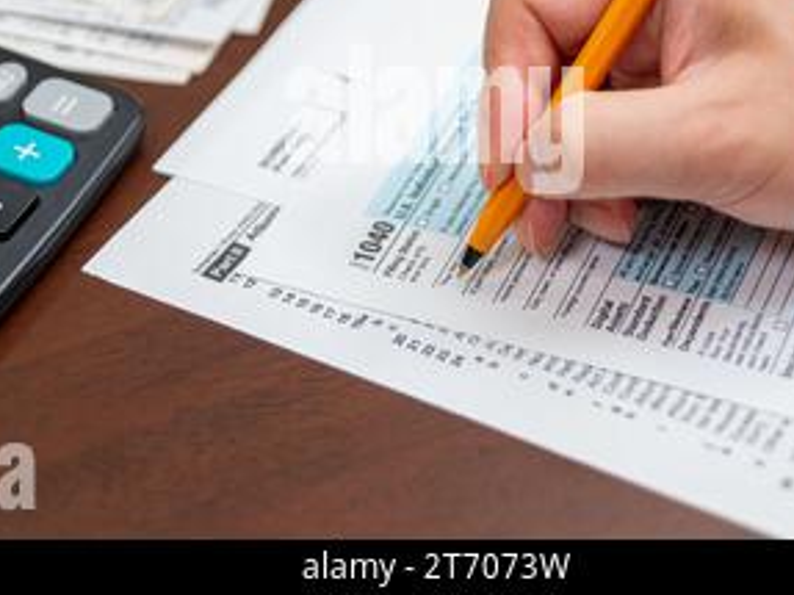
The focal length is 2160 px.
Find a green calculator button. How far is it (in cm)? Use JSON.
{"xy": [26, 153], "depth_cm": 46.5}
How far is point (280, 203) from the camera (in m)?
0.469
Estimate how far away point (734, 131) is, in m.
0.422
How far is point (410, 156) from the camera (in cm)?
48.0
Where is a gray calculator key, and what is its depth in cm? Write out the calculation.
Location: (67, 106)
Edge pixels: (26, 101), (112, 112)
Size in pixels = sqrt((112 - 26)**2 + (112 - 101)**2) = 87 px
Physical size ~ 1.9 cm
Distance = focal length * physical size / size in pixels = 2160 * 1.9 / 87 = 47.2 cm
